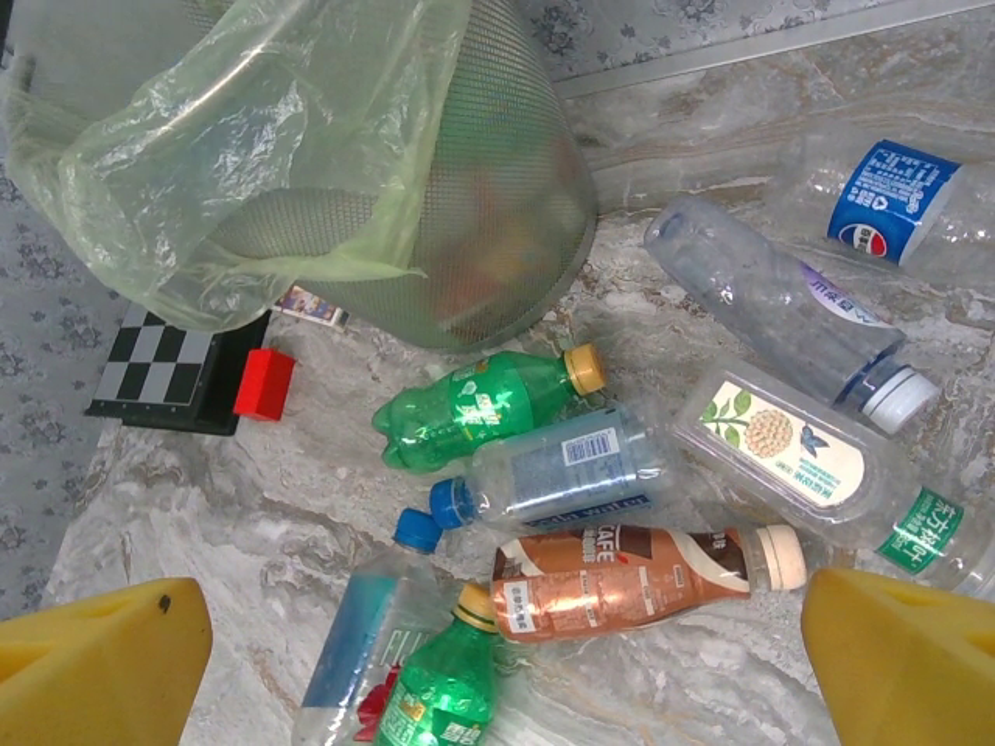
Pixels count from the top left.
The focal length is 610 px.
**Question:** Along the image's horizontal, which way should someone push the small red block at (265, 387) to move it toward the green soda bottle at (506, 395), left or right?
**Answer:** right

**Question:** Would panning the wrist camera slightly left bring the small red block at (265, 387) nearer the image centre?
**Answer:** yes

